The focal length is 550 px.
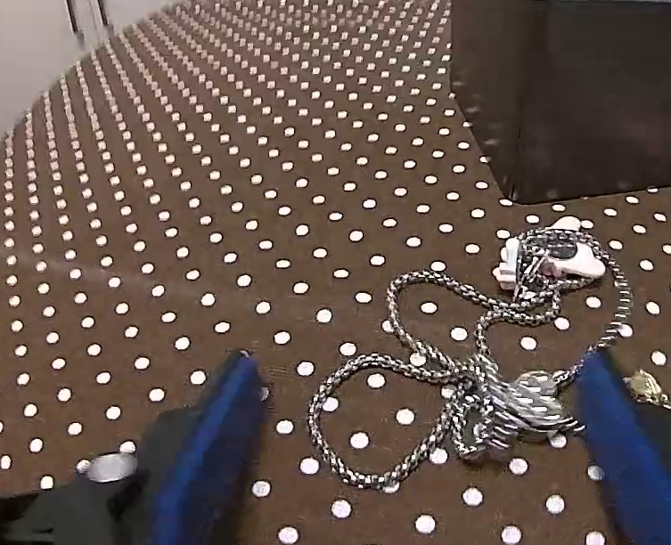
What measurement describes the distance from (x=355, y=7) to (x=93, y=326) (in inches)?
10.49

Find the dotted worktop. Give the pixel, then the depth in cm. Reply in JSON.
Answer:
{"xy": [237, 131], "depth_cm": 21.5}

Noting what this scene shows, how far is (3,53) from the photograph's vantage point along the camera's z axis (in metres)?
0.953

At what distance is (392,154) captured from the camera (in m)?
0.192

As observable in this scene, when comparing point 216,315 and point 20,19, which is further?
point 20,19

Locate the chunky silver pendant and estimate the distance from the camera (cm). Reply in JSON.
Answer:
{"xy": [530, 399], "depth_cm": 11.4}

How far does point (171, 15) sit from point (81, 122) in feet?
0.509

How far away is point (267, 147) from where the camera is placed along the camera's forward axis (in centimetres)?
20.4

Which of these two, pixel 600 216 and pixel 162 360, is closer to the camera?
pixel 162 360

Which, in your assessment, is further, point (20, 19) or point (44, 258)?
point (20, 19)

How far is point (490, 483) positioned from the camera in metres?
0.104

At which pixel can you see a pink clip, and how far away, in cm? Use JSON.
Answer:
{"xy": [552, 266], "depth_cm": 13.7}

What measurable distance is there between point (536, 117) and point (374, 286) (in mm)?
66

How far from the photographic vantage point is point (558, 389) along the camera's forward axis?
11.6 cm

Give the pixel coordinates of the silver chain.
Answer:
(469, 370)

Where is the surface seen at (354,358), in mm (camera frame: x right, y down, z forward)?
(4, 20, 130)

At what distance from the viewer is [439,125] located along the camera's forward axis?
0.672 feet

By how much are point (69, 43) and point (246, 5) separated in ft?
2.715

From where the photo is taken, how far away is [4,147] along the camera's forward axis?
0.777 feet

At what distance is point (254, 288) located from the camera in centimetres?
15.1

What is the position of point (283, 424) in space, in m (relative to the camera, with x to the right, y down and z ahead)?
(-0.012, 0.034, 0.119)

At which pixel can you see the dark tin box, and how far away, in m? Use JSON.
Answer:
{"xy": [638, 93], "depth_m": 0.137}
